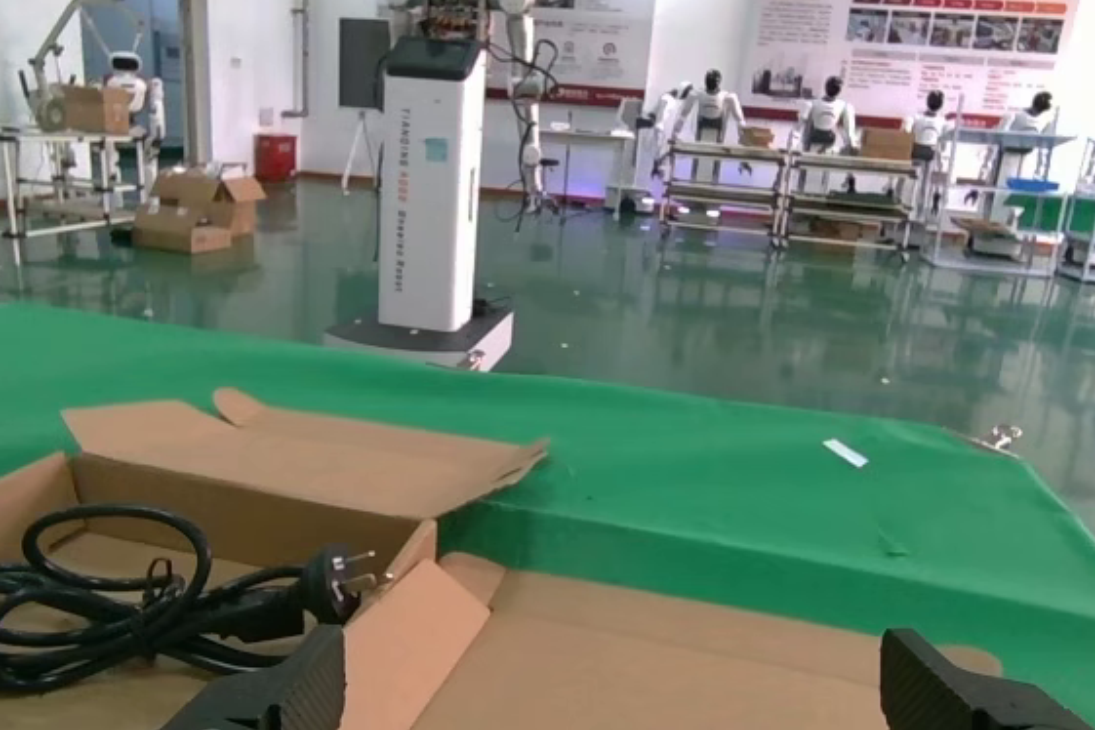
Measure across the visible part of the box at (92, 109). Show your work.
True size ≈ 36.4 cm
Edges: (65, 107), (127, 112)
Size in pixels = √((127 − 65)² + (112 − 107)²) = 62 px
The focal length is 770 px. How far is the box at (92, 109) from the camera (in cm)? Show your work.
Depth = focal length × true size / size in pixels = 770 × 36.4 / 62 = 452.1 cm
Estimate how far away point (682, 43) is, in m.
6.186
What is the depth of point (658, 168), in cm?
601.5
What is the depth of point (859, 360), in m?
3.486
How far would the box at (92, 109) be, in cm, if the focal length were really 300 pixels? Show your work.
Depth = focal length × true size / size in pixels = 300 × 36.4 / 62 = 176.1 cm
